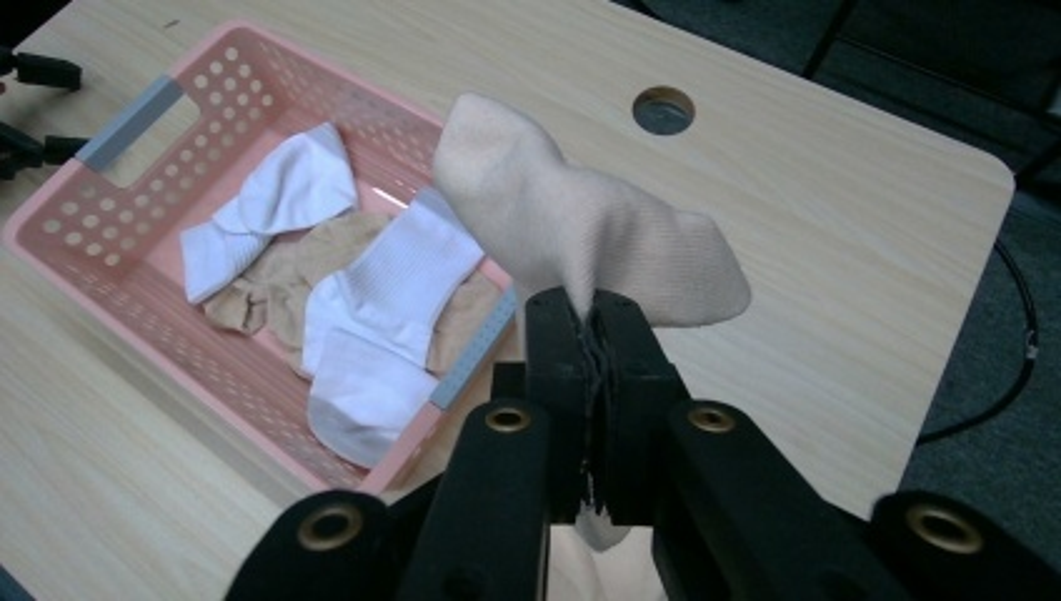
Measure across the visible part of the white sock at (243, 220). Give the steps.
Real size ≈ 14.0 cm
Edge pixels: (184, 258), (347, 156)
Apparent size = sqrt((347 - 184)^2 + (258 - 156)^2) = 192 px
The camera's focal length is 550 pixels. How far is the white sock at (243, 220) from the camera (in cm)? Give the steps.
Depth = focal length * real size / apparent size = 550 * 14.0 / 192 = 40.1 cm
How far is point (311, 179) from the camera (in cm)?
41.1
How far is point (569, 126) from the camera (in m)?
0.431
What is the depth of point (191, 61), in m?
0.370
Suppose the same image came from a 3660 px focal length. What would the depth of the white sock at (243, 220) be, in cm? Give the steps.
Depth = focal length * real size / apparent size = 3660 * 14.0 / 192 = 266.9 cm
